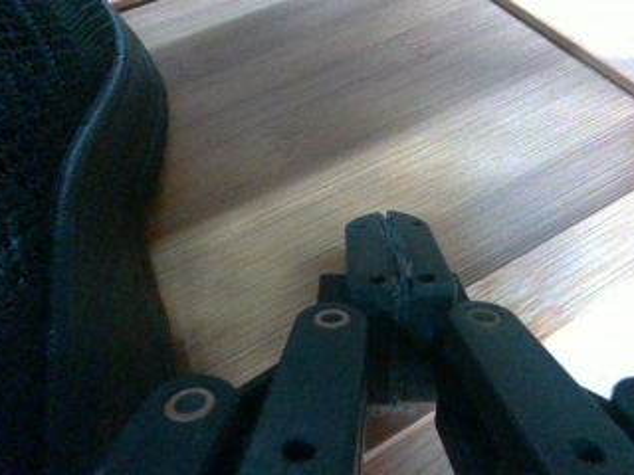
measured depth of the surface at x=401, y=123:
14.5 cm
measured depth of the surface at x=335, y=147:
14.3 cm
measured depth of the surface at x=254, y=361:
10.8 cm
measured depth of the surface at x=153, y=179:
14.3 cm
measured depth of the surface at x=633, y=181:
12.1 cm
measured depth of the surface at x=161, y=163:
14.8 cm
